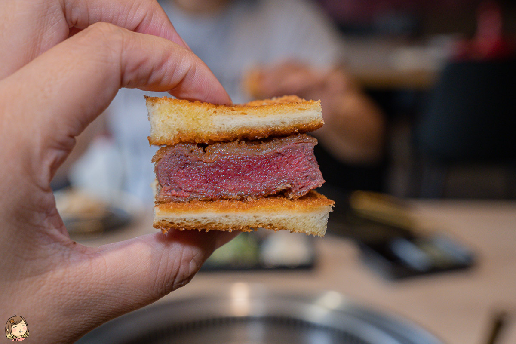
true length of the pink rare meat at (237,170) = 5 centimetres
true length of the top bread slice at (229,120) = 5 centimetres
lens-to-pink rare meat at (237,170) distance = 15 centimetres
